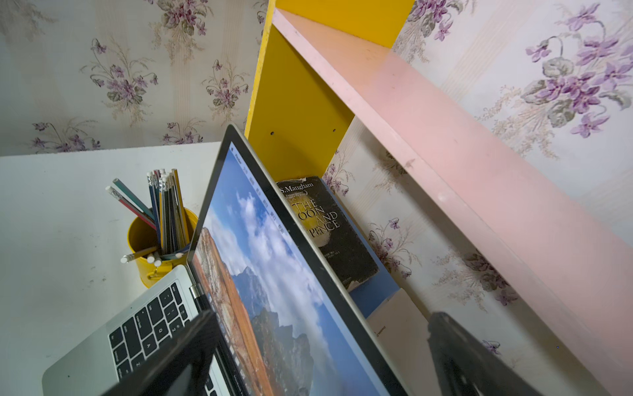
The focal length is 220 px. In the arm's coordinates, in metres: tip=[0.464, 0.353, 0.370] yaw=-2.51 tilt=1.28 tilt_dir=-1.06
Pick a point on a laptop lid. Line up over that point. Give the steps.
Laptop lid: pixel (304, 347)
Going straight down, the gripper lands at: (245, 386)
Offset right in the image ≈ 0.019 m
Offset up in the image ≈ 0.009 m
Image right, in the arm's axes = (cos(yaw), sin(yaw)) = (cos(-2.51), sin(-2.51)) = (-0.807, -0.590)
Image up, in the arm's axes = (-sin(yaw), cos(yaw)) = (0.590, -0.807)
Move = offset right × image right + offset up × image up = 0.019 × (-0.807, -0.590) + 0.009 × (0.590, -0.807) = (-0.010, -0.018) m
Goal = tip + move = (0.464, 0.353) + (-0.010, -0.018) = (0.454, 0.335) m
Length of the move = √((-0.010)² + (-0.018)²) = 0.021 m
Lined up to begin with (within 0.02 m)? 0.021 ≥ 0.02, so no
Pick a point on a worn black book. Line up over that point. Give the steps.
Worn black book: pixel (328, 227)
Going straight down, the gripper lands at: (245, 386)
Offset right in the image ≈ 0.098 m
Offset up in the image ≈ 0.219 m
Image right, in the arm's axes = (cos(yaw), sin(yaw)) = (cos(-2.51), sin(-2.51)) = (-0.807, -0.590)
Image up, in the arm's axes = (-sin(yaw), cos(yaw)) = (0.590, -0.807)
Move = offset right × image right + offset up × image up = 0.098 × (-0.807, -0.590) + 0.219 × (0.590, -0.807) = (0.050, -0.235) m
Goal = tip + move = (0.464, 0.353) + (0.050, -0.235) = (0.514, 0.118) m
Length of the move = √(0.050² + (-0.235)²) = 0.240 m
Lined up to begin with (within 0.02 m)? 0.240 ≥ 0.02, so no
